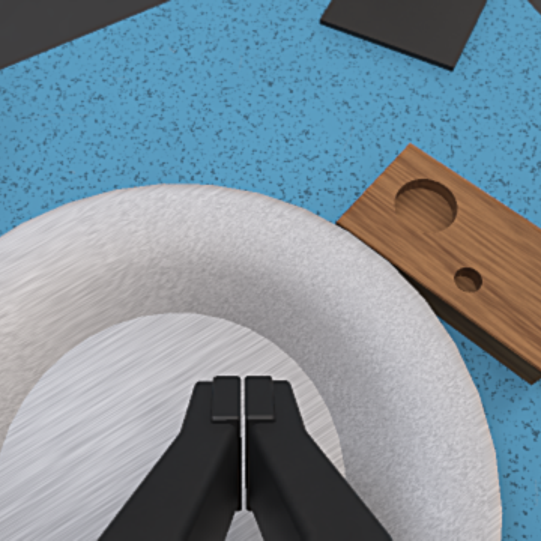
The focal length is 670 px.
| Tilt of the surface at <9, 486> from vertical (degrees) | 90 |
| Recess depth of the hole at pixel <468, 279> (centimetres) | 0.7 |
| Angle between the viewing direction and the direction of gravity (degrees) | 25 |
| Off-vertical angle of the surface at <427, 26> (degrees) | 90 |
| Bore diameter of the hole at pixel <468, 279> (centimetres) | 0.9 |
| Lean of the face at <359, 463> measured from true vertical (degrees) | 67 |
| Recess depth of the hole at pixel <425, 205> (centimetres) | 0.6 |
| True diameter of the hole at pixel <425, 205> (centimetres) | 2.1 |
